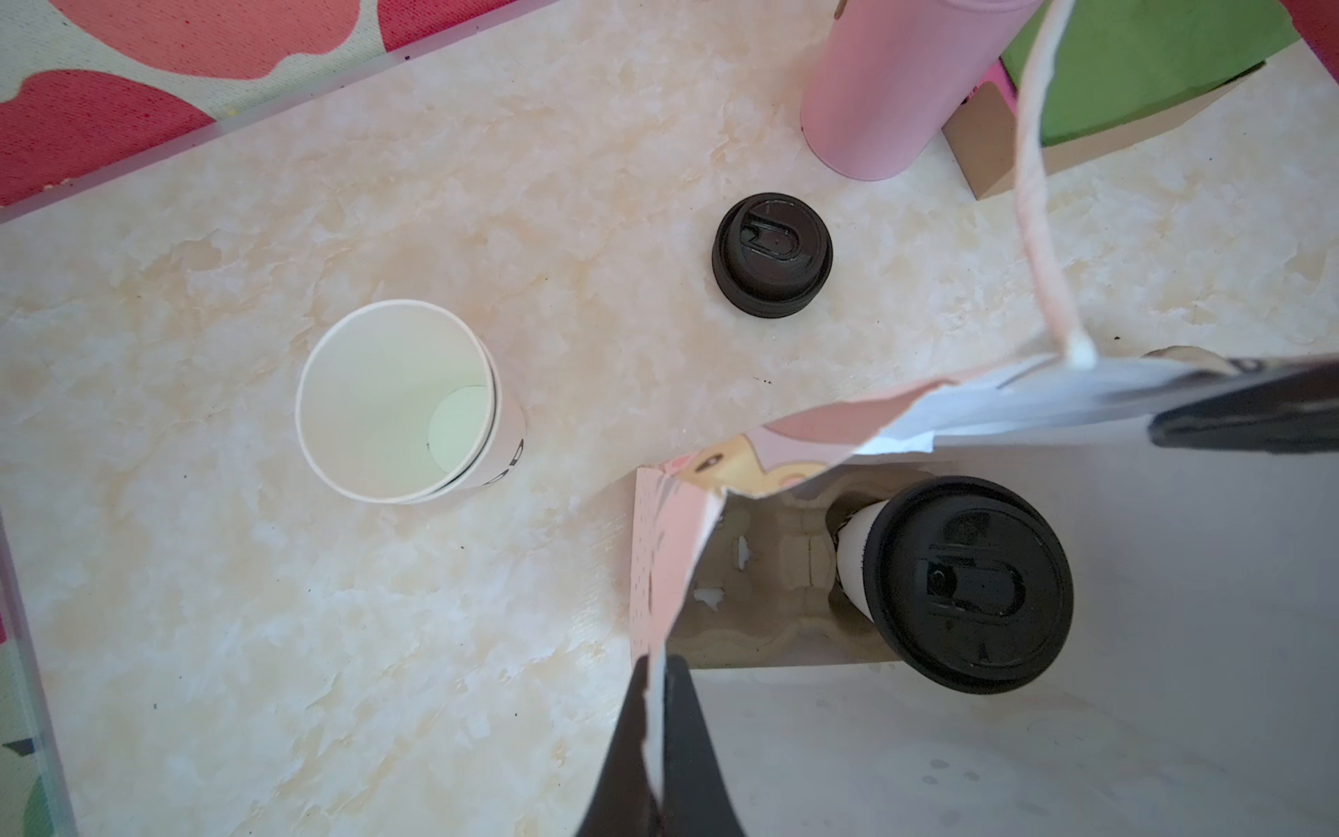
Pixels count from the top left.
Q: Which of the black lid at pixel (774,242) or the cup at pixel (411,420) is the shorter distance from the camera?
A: the cup
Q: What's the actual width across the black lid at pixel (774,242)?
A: 8.8 centimetres
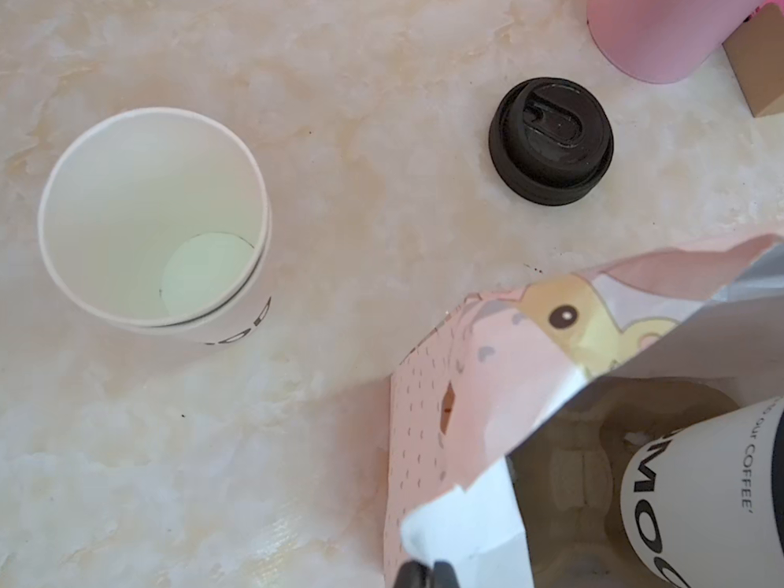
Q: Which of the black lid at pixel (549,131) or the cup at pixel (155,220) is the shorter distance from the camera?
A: the cup
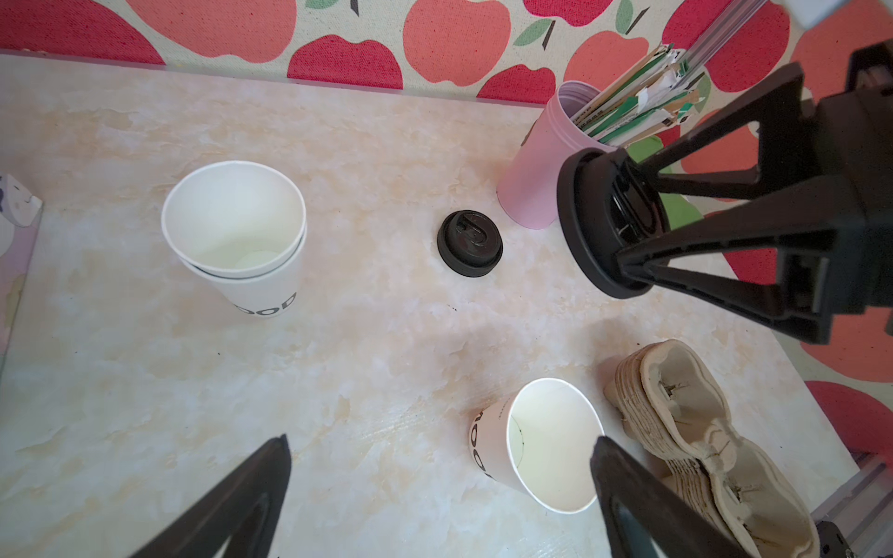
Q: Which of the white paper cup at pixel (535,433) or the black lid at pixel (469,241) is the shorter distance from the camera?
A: the white paper cup
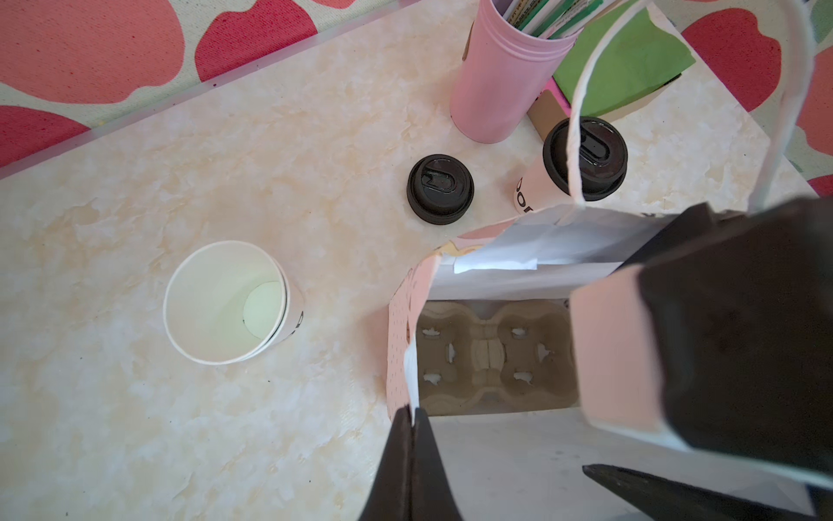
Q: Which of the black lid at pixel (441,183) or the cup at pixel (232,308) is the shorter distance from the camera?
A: the cup
